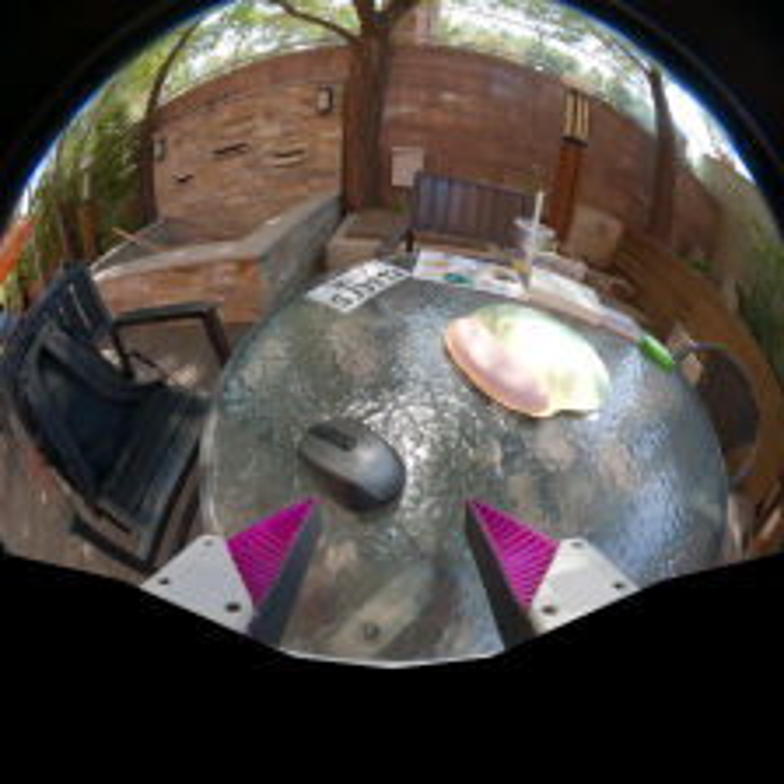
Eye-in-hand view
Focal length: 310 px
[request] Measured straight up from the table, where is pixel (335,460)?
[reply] 2.7 centimeters.
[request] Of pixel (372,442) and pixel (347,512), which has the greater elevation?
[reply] Pixel (372,442).
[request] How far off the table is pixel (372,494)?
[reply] 2.3 centimeters.
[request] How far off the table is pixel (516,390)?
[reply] 1.9 centimeters.
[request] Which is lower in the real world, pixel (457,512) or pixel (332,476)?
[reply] Pixel (457,512).
